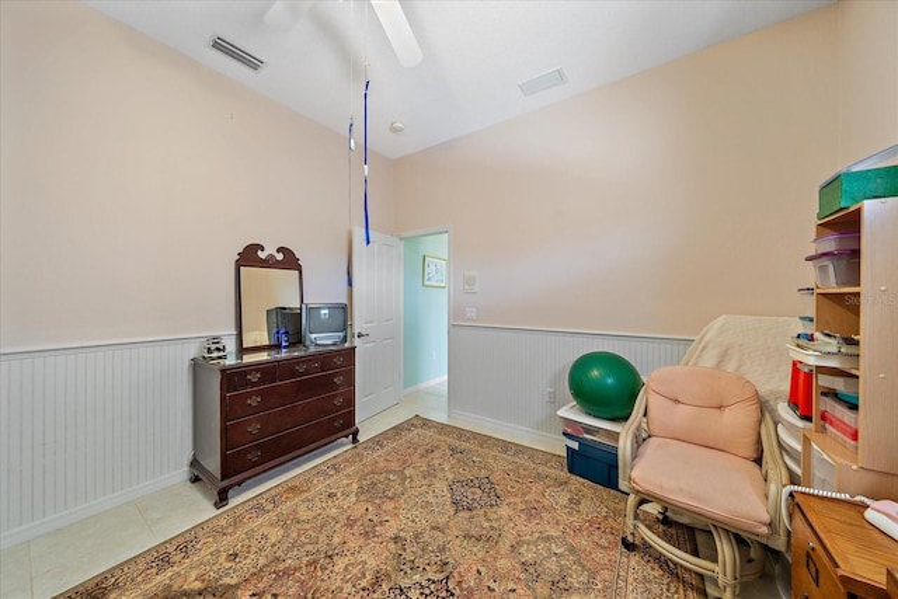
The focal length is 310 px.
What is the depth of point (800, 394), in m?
1.373
